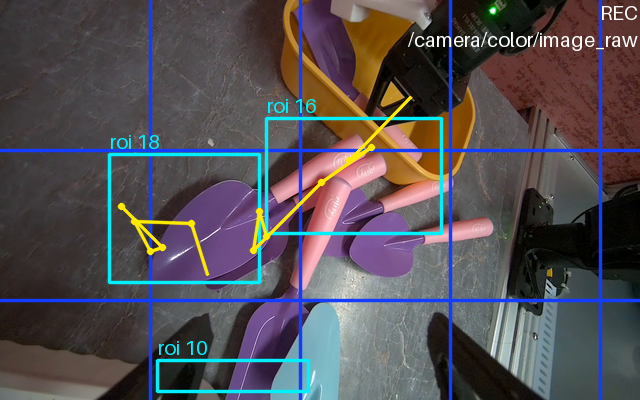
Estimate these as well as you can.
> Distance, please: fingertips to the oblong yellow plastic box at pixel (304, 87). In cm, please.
21.7
